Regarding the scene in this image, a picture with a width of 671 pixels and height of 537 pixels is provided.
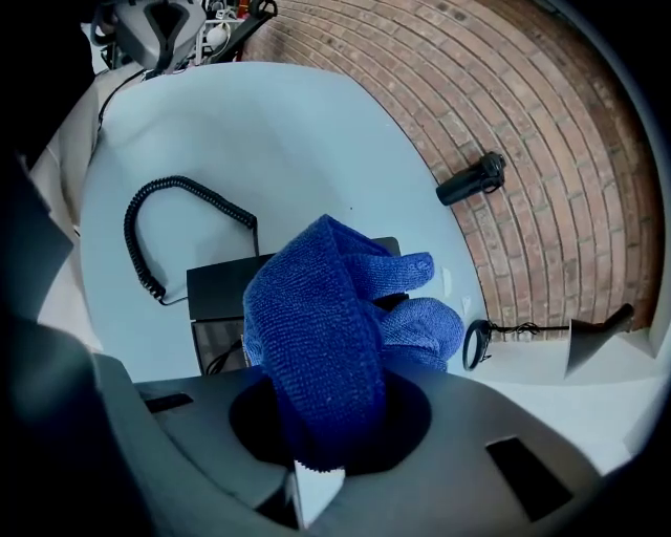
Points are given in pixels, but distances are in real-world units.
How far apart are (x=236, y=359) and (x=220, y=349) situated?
0.053 ft

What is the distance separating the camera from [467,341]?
342mm

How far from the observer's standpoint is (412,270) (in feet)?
0.278

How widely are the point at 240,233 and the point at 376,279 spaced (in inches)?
6.30

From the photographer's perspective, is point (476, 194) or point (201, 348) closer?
point (201, 348)

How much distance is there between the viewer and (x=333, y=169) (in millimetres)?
244

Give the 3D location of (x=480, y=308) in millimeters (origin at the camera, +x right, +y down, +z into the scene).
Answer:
(510, 145, 433)

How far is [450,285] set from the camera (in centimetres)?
34.4

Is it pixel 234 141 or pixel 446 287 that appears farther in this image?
pixel 446 287

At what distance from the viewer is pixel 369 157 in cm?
29.6

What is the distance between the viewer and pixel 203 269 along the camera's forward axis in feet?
0.375

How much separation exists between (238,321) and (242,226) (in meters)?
0.111

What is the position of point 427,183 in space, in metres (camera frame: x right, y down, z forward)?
(0.271, -0.250, 0.398)

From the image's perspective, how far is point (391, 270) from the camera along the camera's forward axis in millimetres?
86

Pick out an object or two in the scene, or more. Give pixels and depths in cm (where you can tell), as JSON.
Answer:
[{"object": "cloth", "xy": [326, 316]}, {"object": "telephone", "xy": [221, 288], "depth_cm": 11.4}]

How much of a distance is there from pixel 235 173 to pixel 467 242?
25.47 inches

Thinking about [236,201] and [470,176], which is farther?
[470,176]

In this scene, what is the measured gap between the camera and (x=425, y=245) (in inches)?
12.55
